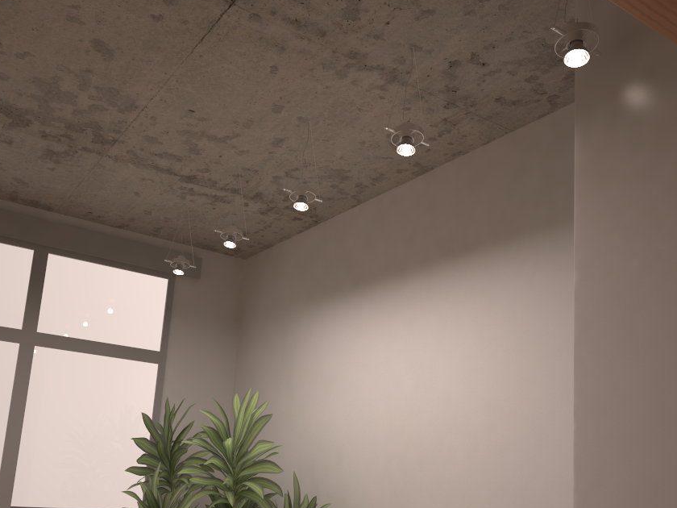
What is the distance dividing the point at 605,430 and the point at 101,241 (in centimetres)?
430

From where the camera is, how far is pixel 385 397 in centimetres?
406

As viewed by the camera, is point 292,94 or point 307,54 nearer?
point 307,54

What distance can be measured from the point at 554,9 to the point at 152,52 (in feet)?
5.53

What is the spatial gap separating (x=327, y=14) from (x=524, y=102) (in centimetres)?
108

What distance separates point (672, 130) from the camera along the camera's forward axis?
2096 millimetres

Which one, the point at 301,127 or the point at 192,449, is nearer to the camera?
the point at 301,127

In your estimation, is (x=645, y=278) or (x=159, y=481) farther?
(x=159, y=481)

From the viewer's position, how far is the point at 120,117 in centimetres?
384

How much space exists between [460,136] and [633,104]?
1594 millimetres

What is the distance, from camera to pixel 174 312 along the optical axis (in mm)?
5659

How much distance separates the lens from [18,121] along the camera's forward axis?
3965 millimetres

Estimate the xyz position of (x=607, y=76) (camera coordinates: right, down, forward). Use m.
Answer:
(0.85, -0.56, 2.35)

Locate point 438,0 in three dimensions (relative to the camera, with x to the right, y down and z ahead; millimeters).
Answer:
(375, -940, 2802)

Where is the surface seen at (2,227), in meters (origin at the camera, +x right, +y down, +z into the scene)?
(-2.37, -0.18, 5.04)

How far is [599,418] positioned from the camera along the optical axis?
6.70 feet

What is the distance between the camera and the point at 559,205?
333 centimetres

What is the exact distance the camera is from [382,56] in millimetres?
3170

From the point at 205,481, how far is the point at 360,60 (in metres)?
2.34

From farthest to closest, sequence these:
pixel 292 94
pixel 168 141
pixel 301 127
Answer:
pixel 168 141 → pixel 301 127 → pixel 292 94

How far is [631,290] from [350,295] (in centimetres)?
268

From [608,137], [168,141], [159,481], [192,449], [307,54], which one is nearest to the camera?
[608,137]

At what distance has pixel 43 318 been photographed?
16.7 ft
